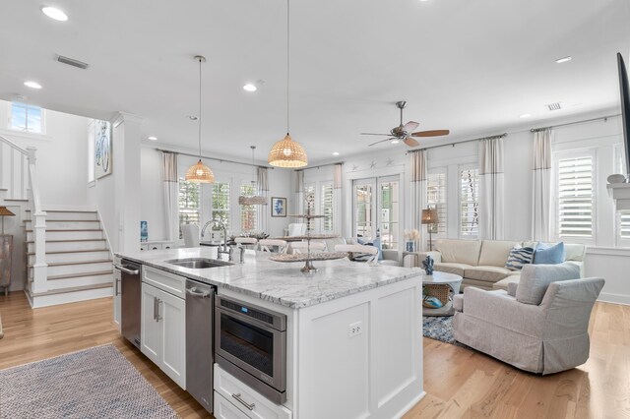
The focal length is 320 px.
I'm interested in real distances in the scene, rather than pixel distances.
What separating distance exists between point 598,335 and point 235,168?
768 centimetres

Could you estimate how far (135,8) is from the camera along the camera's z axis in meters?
2.46

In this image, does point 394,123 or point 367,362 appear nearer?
point 367,362

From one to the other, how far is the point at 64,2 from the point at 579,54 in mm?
4667

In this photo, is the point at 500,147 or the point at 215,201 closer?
the point at 500,147

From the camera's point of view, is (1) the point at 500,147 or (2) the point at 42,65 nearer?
(2) the point at 42,65

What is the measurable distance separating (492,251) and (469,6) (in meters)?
4.31

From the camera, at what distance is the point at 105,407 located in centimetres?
217

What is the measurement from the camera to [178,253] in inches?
133

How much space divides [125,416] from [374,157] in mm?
6946

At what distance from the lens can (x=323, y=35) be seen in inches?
111

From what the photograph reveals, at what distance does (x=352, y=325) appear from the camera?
174 cm

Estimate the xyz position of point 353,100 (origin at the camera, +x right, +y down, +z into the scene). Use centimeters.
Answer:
(55, -153, 443)

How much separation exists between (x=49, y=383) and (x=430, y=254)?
5470 mm

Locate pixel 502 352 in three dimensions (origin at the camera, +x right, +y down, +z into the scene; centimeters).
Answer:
(167, 128, 281)

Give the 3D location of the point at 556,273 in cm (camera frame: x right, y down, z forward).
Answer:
(206, 55, 269)

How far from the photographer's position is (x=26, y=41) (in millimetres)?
2932

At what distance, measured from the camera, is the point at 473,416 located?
6.93 ft

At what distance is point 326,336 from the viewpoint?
1599mm

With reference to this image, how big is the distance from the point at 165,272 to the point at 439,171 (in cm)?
592

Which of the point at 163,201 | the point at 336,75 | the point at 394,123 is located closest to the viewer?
the point at 336,75

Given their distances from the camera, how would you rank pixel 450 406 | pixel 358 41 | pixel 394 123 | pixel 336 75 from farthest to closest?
pixel 394 123
pixel 336 75
pixel 358 41
pixel 450 406

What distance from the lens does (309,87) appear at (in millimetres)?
3959
